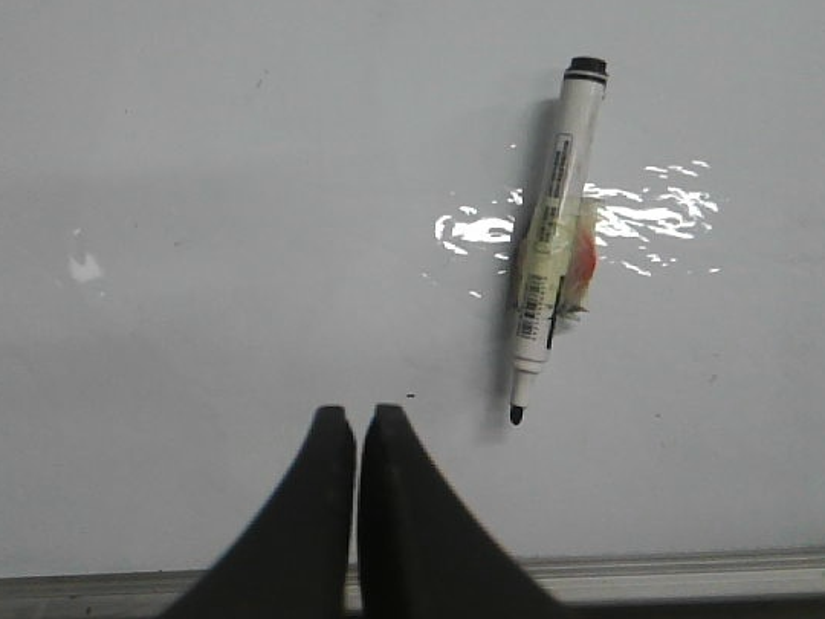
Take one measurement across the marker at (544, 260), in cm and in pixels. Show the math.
True span: about 13.5 cm
Edges: (512, 422), (586, 56)
Span in pixels = sqrt((586 - 512)^2 + (422 - 56)^2) = 373 px
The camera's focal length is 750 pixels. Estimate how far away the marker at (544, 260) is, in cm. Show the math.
Depth = focal length * true span / span in pixels = 750 * 13.5 / 373 = 27.1 cm
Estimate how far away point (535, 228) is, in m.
0.277
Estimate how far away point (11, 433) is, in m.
0.306
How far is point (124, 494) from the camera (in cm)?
30.6
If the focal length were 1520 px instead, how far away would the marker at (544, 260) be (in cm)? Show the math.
Depth = focal length * true span / span in pixels = 1520 * 13.5 / 373 = 55.0 cm
